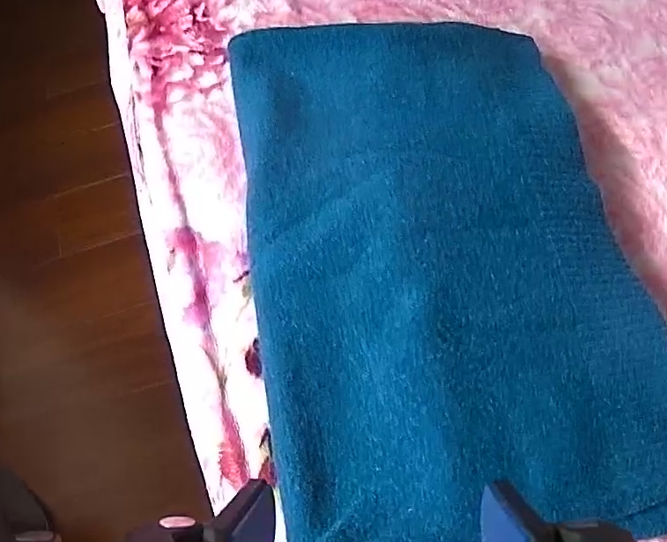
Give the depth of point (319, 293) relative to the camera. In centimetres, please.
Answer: 43.2 cm
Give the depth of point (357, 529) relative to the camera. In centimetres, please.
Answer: 36.4 cm
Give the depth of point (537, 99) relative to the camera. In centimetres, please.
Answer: 52.2 cm
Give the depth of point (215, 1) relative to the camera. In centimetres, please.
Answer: 61.5 cm
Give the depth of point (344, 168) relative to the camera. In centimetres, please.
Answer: 47.5 cm
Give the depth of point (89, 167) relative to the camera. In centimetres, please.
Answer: 117.4 cm
